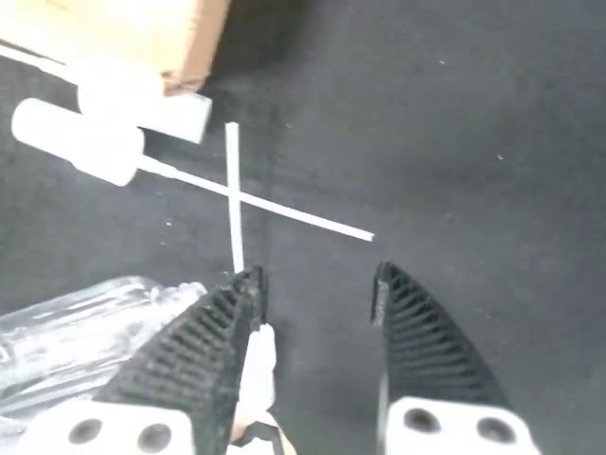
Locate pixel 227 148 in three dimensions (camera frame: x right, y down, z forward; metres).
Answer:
(-0.029, -0.031, 0.177)

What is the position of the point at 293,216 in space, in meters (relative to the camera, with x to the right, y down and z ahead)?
(-0.002, -0.003, 0.188)

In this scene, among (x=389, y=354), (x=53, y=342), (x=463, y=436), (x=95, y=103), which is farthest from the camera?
(x=53, y=342)

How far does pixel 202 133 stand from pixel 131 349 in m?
0.11

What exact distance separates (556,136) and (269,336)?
0.15 m

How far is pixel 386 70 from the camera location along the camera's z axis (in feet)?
0.54

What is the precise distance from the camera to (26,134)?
16.3cm

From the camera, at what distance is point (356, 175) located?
18.1 cm

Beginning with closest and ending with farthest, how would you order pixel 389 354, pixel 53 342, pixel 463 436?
pixel 463 436 < pixel 389 354 < pixel 53 342

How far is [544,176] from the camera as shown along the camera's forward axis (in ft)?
0.59

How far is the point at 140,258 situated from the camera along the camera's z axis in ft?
0.65

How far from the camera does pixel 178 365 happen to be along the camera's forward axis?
3.65 inches

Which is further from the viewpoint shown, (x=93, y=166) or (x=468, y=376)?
(x=93, y=166)

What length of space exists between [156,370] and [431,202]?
0.439 feet

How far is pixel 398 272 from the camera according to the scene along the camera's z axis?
0.407ft

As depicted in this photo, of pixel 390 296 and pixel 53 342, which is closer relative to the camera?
pixel 390 296

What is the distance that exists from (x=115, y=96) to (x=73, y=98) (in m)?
0.03

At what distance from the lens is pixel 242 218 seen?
7.45 inches

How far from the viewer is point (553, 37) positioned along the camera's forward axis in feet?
0.52

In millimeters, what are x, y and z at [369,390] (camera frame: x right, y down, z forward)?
(38, 86, 223)

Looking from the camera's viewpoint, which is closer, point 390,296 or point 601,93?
point 390,296

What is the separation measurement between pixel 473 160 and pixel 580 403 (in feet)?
0.49

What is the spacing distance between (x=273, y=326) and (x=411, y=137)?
0.11m
